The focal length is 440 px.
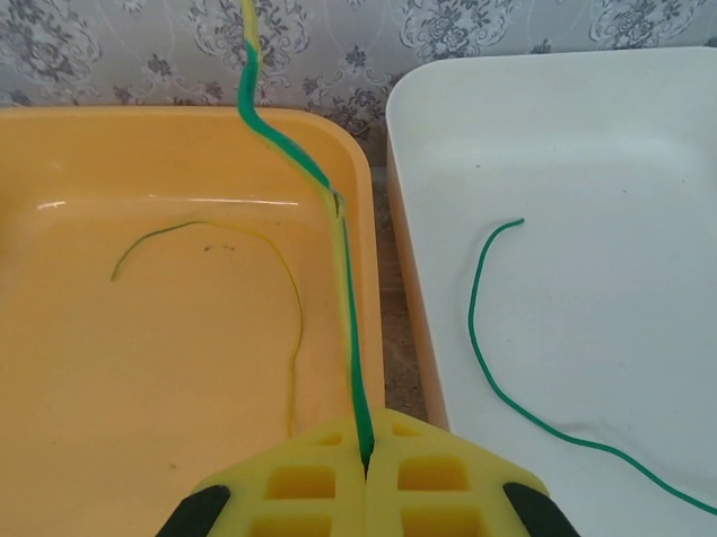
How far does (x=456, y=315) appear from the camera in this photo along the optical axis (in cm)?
26.3

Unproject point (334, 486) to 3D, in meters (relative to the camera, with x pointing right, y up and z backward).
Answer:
(-0.004, -0.032, -0.065)

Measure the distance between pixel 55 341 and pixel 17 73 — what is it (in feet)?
0.510

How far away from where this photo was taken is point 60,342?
9.81 inches

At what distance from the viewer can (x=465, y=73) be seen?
273 mm

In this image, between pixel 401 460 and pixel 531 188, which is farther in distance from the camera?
pixel 531 188

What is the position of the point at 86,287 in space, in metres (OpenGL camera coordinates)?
(-0.165, -0.011, -0.266)

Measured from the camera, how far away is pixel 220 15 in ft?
0.769

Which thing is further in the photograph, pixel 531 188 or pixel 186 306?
pixel 531 188

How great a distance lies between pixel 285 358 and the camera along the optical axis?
249mm

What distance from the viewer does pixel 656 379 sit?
25.0 cm

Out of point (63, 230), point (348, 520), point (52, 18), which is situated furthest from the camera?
point (63, 230)

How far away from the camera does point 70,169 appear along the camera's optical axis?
26.9 cm

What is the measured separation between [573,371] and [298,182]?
19.8 centimetres

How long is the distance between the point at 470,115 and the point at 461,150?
2.5cm

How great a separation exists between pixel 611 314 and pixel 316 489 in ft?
0.839

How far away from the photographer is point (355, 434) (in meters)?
0.080

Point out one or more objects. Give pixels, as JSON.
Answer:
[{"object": "green-and-yellow striped wire", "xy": [351, 325]}]
